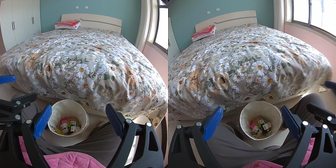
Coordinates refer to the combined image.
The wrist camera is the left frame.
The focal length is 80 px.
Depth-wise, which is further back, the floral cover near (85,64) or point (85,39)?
My answer is point (85,39).

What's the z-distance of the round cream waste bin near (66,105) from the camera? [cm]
The depth is 55.0 centimeters.

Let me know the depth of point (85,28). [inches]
70.5 inches, roughly.

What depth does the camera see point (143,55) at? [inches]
Maybe 24.7 inches.

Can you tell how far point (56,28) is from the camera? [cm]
It's about 166.3 centimeters away.

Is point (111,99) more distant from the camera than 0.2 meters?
Yes.

